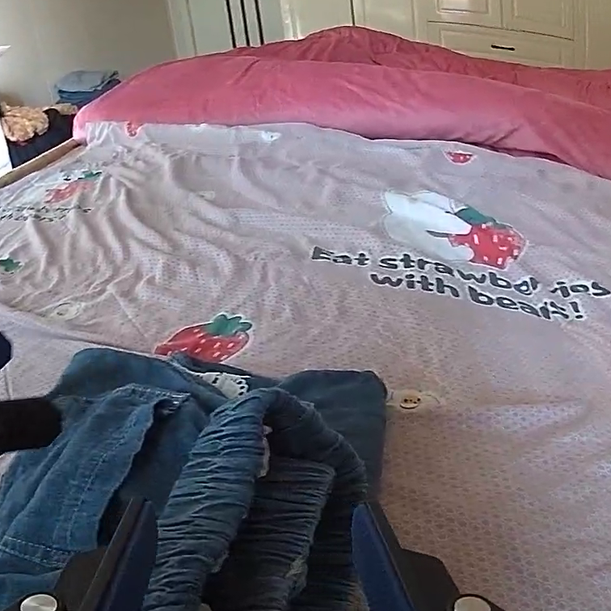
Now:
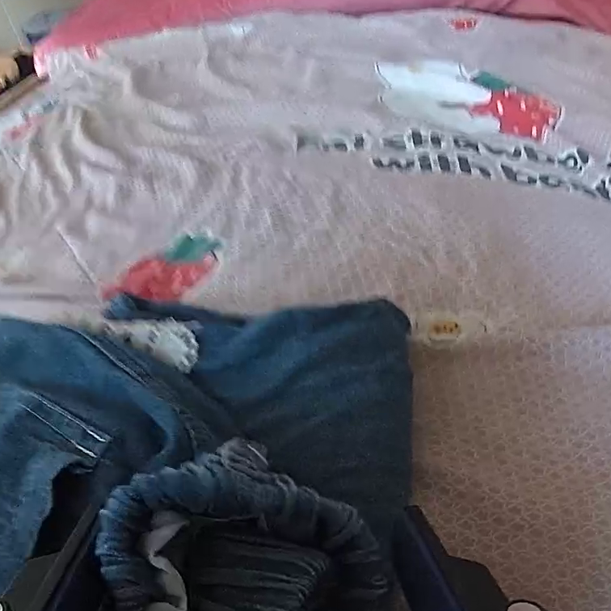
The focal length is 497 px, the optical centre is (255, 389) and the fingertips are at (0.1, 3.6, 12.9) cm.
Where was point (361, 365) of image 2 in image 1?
[356, 408]
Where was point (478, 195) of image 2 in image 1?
[447, 310]
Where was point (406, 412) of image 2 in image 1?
[380, 447]
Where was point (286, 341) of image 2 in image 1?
[308, 389]
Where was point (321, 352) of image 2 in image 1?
[331, 397]
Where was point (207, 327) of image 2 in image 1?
[252, 378]
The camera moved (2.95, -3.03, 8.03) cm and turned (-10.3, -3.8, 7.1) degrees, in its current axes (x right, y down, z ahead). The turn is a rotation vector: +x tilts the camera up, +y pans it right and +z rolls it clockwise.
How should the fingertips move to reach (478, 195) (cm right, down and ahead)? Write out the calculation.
Same point in image 1: (447, 310)
Lens distortion: too large to triangulate
Depth: about 23.3 cm
Right of the camera: about 12.0 cm
Down from the camera: about -10.4 cm
Offset = (right, down, depth) - fingertips = (12.0, -10.4, 23.3) - (0.1, 3.6, 12.9) = (11.9, -14.0, 10.4) cm
Would the fingertips close on that exact spot? no
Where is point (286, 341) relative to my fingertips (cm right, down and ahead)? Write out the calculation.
Same point in image 1: (308, 389)
Lens distortion: small
Corrected for the turn = (308, 389) rotated by (10.3, 3.8, -7.1) degrees = (337, 290)
Shift in x = 337 - 286 = 51 px
Pixels from centre = 337 - 255 = 82 px
Depth = (focal length * move right - pixels from centre * move ahead) / shift = (497 * 2.95 - 82 * 8.03) / 51 = (1466.15 - 658.46) / 51 = 807.69 / 51 = 15.8 cm
Right of the camera = (x - centre x) * depth / focal length = (286 - 255) * 15.8 / 497 = 1.0 cm
Down from the camera = (y - centre y) * depth / focal length = (341 - 389) * 15.8 / 497 = -1.5 cm
Offset = (right, down, depth) - fingertips = (1.0, -1.5, 15.8) - (0.1, 3.6, 12.9) = (0.9, -5.1, 2.9) cm
Would the fingertips close on that exact spot? no
